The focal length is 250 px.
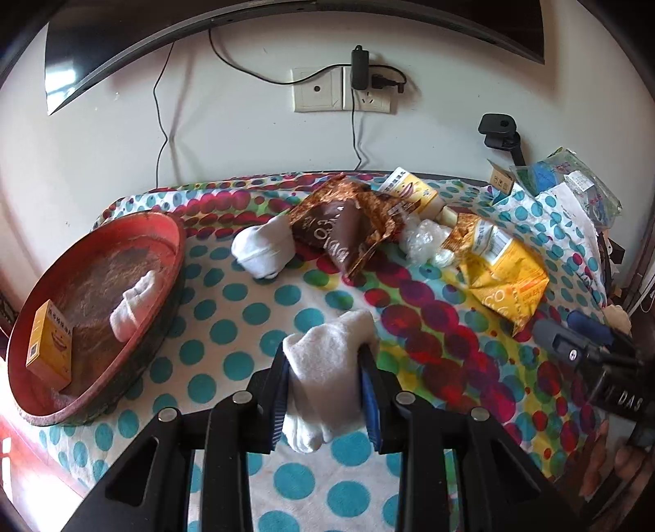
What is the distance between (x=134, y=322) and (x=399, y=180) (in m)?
0.34

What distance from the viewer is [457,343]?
0.18 m

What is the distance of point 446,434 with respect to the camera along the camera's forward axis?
6.0cm

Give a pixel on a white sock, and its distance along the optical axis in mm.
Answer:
(328, 368), 100 mm

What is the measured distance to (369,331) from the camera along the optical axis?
0.388 feet

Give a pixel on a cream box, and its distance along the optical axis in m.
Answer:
[409, 190], 0.288 m

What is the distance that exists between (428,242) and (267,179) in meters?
0.31

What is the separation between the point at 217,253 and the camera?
266mm

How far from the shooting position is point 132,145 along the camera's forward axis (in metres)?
0.36

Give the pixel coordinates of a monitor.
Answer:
(123, 45)

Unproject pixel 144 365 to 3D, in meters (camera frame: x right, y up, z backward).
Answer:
(-0.145, -0.067, -0.158)

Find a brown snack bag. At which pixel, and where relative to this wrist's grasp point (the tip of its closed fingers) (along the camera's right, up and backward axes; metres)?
(348, 229), offset (0.022, 0.081, -0.088)

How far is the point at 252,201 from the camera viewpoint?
324mm

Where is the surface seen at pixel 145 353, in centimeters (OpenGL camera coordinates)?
(-13.8, -5.5, -15.4)

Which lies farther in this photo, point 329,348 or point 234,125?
point 234,125

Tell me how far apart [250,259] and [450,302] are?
182 mm

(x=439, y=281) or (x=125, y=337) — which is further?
(x=439, y=281)

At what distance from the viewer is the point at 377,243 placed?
22.3cm

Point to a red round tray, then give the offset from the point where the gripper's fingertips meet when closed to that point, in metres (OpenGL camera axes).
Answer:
(164, 229), offset (-0.215, 0.106, -0.156)

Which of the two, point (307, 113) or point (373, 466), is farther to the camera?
point (307, 113)

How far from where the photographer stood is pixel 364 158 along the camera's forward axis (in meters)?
0.43

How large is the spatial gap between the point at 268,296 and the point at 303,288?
32mm

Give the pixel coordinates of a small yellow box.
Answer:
[49, 340]
